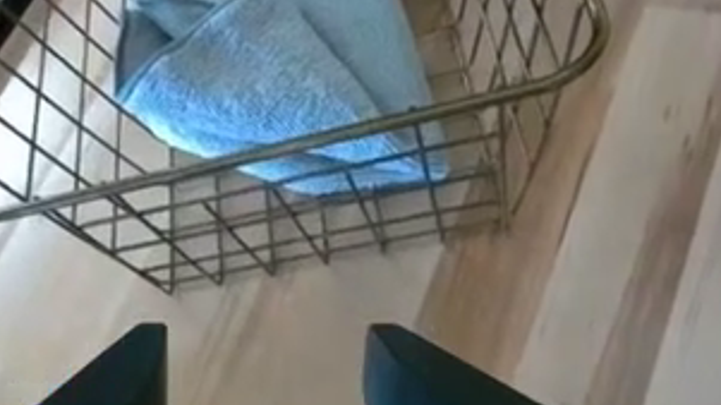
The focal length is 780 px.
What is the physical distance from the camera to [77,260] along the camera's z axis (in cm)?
38.7

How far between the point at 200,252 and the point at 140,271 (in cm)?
3.1

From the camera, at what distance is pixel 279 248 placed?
0.368 metres

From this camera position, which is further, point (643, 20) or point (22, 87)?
point (22, 87)

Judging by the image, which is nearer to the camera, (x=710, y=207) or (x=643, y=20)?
(x=710, y=207)

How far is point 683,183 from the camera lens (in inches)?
13.64

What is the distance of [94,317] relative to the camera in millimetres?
367

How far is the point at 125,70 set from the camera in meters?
0.409

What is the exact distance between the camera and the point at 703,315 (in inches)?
12.50

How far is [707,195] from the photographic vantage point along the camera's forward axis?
1.122 feet

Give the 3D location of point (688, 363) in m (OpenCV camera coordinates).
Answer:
(0.117, 0.059, 0.310)

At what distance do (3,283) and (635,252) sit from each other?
11.90 inches

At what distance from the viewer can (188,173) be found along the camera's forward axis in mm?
269

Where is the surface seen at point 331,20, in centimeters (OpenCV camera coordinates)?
(-1.5, -8.6, 37.2)

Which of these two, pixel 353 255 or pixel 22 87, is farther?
pixel 22 87

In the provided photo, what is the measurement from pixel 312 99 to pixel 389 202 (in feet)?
0.210

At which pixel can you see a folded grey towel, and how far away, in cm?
(288,63), 34.7 cm
